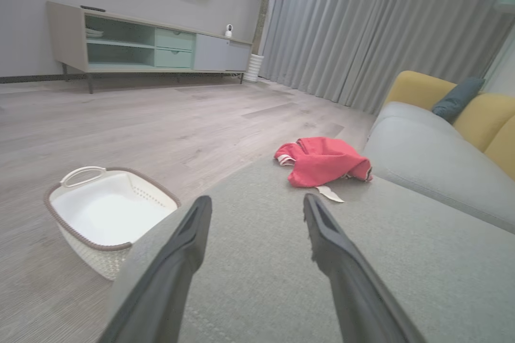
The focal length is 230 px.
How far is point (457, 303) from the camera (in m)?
0.247
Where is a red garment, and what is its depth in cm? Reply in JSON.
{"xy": [325, 158], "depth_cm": 38.6}
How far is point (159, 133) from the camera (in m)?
1.323
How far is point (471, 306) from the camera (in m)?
0.247
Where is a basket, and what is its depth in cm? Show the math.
Location: (107, 207)
Edges: (71, 246), (137, 171)
Apparent size = sqrt((137 - 71)**2 + (246 - 171)**2) = 100 px
Real size ~ 26.0 cm
Distance = focal length * real size / apparent size = 230 * 26.0 / 100 = 59.8 cm
